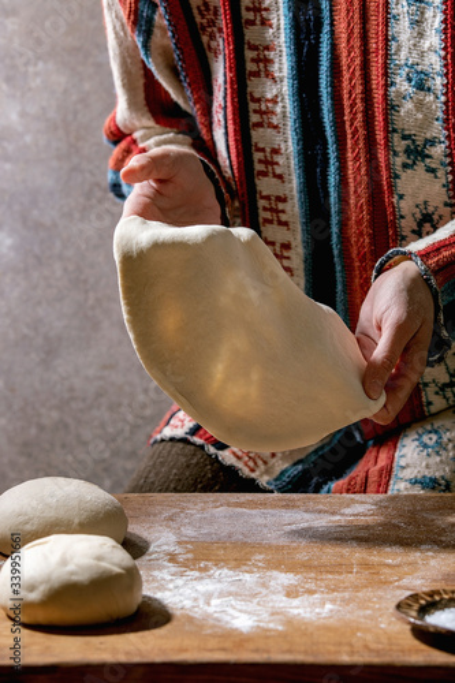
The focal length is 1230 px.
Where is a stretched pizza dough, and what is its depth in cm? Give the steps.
Location: (237, 336)
Opposite edges: (116, 232), (340, 426)
Size in pixels = sqrt((340 - 116)^2 + (426 - 232)^2) = 296 px
Real size ≈ 29.0 cm
Distance = focal length * real size / size in pixels = 1230 * 29.0 / 296 = 120.5 cm
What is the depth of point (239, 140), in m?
1.49
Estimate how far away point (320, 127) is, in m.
1.46
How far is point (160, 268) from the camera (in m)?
1.16
